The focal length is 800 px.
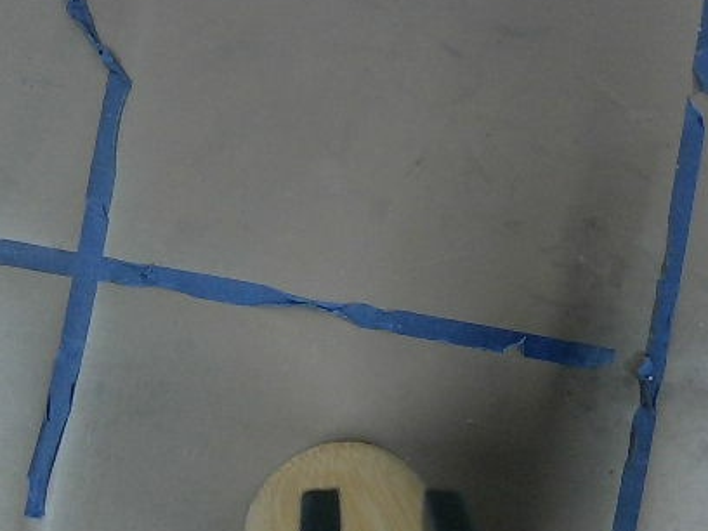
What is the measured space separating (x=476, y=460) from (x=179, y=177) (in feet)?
0.548

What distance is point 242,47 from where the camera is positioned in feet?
1.048

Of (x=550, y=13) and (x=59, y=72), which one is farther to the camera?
(x=550, y=13)

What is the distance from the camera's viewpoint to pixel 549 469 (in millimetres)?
336

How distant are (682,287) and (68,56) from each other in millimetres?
269

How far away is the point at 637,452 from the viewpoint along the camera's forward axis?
0.340 meters

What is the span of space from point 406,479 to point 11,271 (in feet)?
0.565

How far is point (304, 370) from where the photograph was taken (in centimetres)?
32.5

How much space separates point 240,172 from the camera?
1.052ft

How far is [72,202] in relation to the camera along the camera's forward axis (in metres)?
0.314

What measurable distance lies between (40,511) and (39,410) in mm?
40

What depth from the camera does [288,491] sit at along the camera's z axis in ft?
0.939

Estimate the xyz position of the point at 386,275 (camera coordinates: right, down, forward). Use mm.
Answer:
(13, 4, 328)

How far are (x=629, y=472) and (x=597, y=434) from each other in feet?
0.069

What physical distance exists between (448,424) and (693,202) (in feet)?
0.455

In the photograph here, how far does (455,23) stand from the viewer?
0.328 m

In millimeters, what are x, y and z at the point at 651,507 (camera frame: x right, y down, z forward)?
(124, 101, 341)

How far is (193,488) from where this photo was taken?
32.1 centimetres

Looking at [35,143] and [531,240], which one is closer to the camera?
[35,143]

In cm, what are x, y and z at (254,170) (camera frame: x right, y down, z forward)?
(-4.0, -3.8, 32.1)
